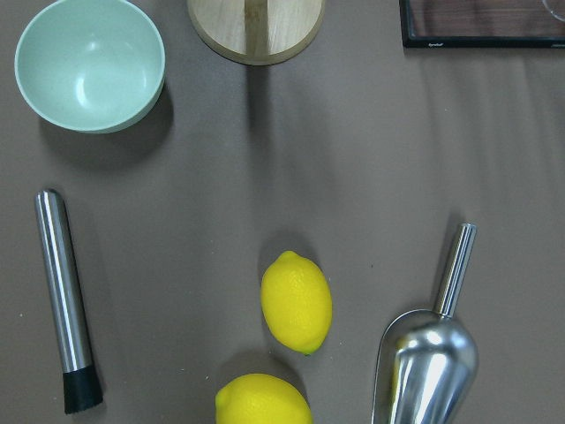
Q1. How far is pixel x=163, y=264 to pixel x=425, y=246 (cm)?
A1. Roughly 26.8cm.

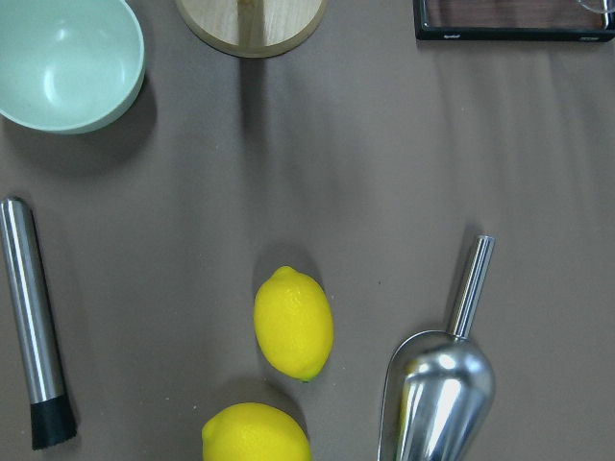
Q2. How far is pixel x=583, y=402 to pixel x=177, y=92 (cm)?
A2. Roughly 47.8cm.

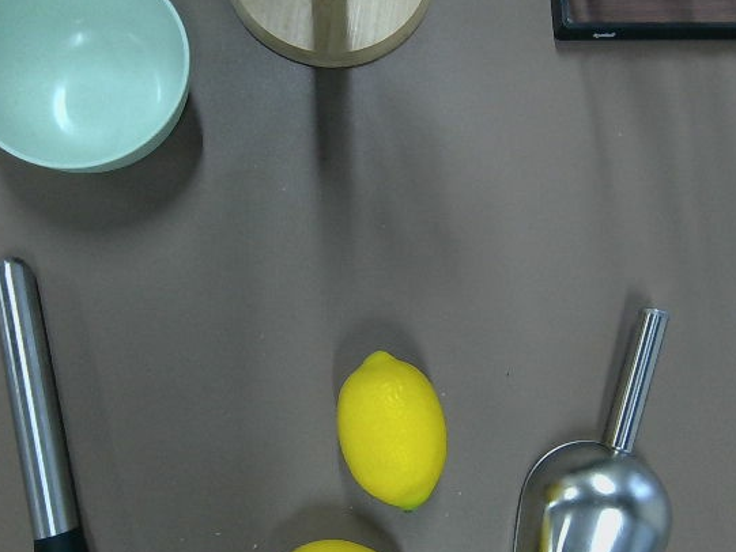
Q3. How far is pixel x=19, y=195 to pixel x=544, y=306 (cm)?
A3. Roughly 36.0cm.

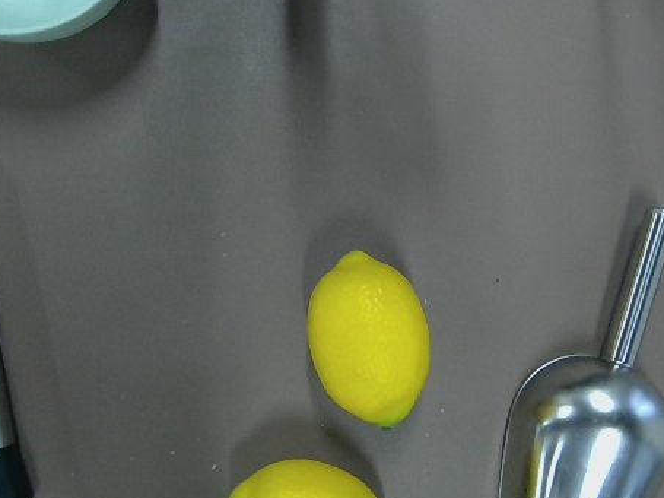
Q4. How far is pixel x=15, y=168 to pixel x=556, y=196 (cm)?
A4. Roughly 32.1cm.

